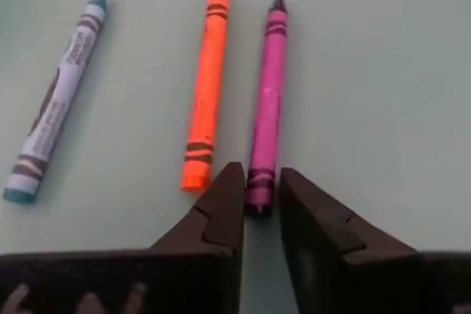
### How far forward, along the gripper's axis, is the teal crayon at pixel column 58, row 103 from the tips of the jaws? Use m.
0.012 m.

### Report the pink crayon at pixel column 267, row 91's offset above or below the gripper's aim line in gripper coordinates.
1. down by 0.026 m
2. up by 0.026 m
2.

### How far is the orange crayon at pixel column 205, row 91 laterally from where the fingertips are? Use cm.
Left by 2.0 cm.

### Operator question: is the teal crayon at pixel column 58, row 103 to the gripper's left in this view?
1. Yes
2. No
1.

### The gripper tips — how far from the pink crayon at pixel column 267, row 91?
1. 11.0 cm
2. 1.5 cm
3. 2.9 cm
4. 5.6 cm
3.

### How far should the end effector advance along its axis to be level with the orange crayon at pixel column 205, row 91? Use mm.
12 mm.

